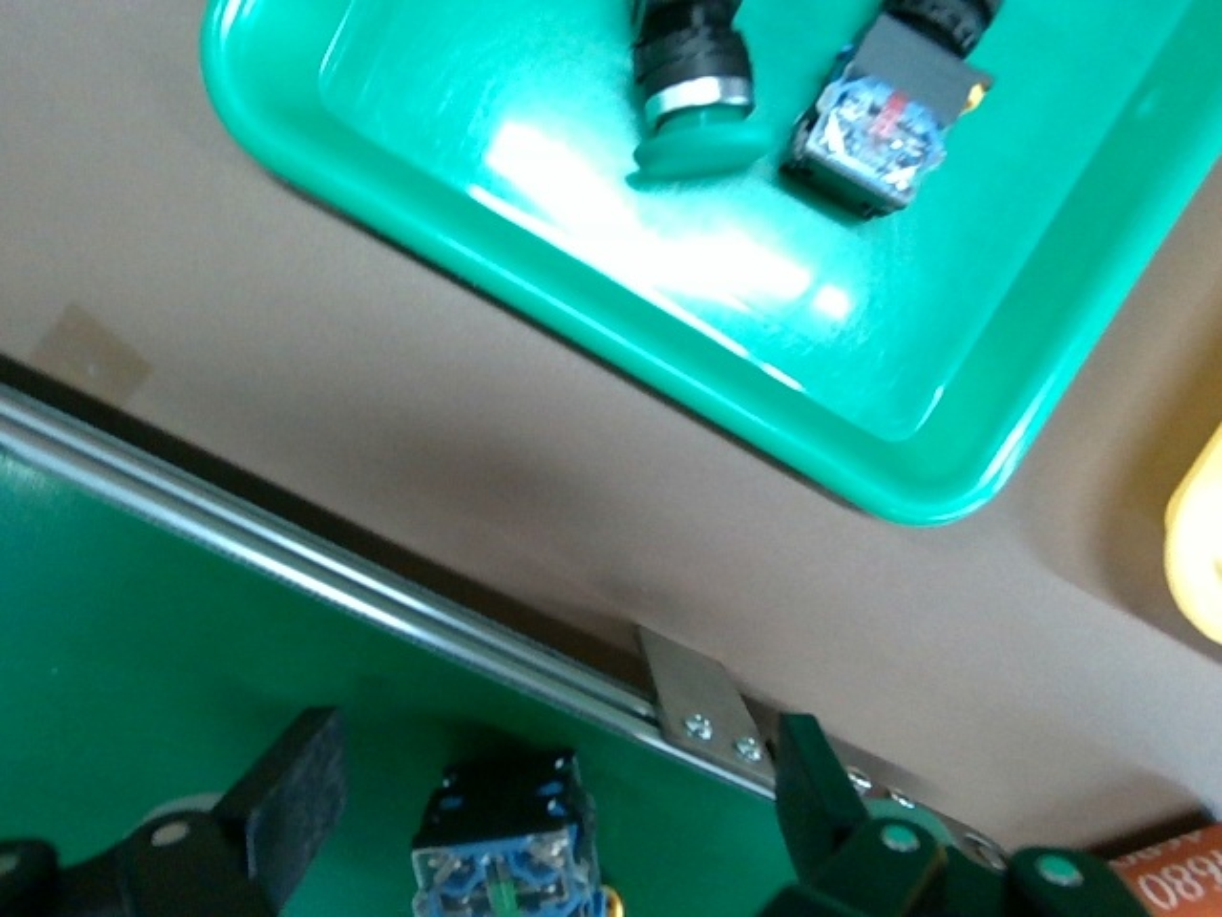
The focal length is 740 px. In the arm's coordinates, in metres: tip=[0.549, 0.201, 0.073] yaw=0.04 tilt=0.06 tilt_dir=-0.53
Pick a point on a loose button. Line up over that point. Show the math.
Loose button: at (501, 851)
Where the gripper would land: (567, 705)
Error right in the image ≈ -0.014 m
Error up in the image ≈ -0.017 m
Image right, in the arm's axes = (cos(yaw), sin(yaw)) = (cos(0.04), sin(0.04)) = (0.999, 0.040)
Image up, in the arm's axes = (-sin(yaw), cos(yaw)) = (-0.040, 0.999)
Move = error right × image right + error up × image up = -0.014 × (0.999, 0.040) + (-0.017) × (-0.040, 0.999) = (-0.013, -0.018) m
New position = tip + move = (0.549, 0.201) + (-0.013, -0.018) = (0.536, 0.183) m
Distance to move = √((-0.013)² + (-0.018)²) = 0.022 m
Lined up before the move (within 0.02 m)? 0.022 ≥ 0.02, so no
